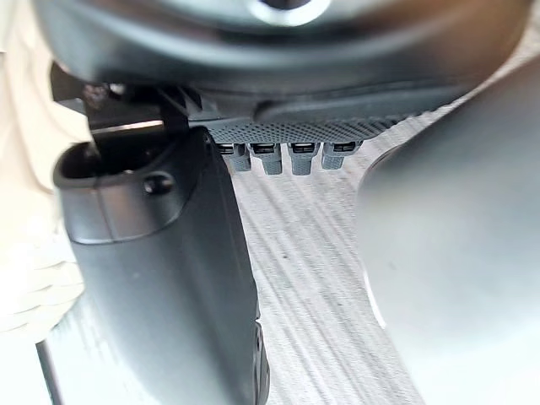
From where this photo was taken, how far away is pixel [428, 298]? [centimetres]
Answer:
About 7.9cm
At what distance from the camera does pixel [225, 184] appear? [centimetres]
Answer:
About 6.3cm
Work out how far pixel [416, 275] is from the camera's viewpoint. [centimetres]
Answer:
About 7.8cm
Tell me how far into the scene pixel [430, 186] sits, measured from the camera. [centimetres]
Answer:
About 6.1cm
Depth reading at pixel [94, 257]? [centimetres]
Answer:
About 4.2cm
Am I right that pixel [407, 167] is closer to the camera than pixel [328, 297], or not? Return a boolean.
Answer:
True
